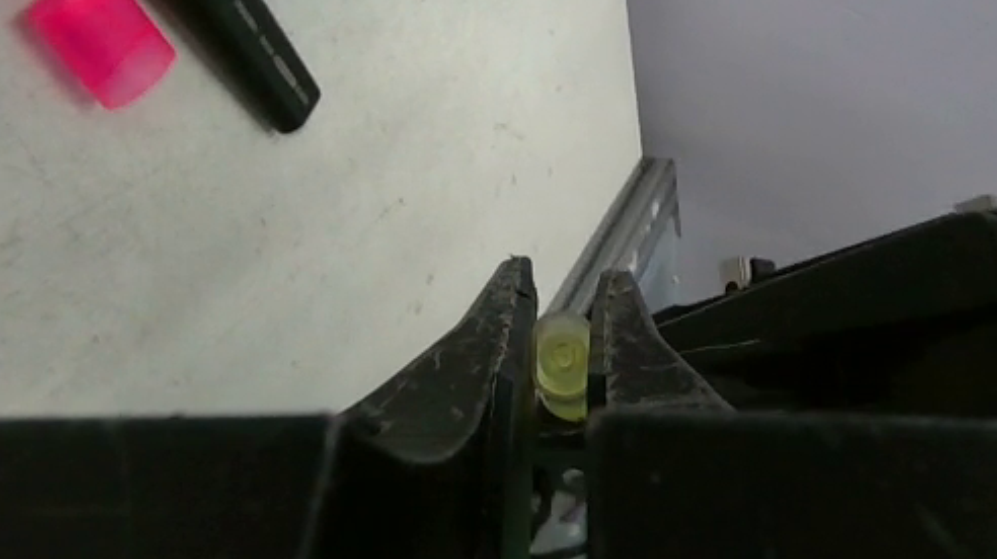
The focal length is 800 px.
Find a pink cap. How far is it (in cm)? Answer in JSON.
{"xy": [86, 17], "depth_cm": 20.3}
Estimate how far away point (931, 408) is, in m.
0.17
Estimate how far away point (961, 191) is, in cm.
70.6
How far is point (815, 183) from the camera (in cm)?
74.9
